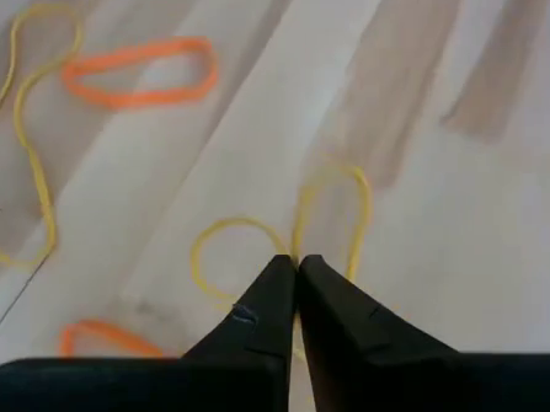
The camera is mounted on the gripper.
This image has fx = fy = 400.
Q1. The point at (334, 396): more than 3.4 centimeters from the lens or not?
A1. yes

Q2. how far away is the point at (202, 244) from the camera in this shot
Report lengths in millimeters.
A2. 168

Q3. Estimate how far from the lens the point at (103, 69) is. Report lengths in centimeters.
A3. 19.4

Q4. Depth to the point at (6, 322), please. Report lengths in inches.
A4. 5.9

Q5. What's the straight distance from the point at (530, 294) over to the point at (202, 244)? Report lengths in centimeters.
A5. 14.2

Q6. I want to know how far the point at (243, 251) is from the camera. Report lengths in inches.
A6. 6.6

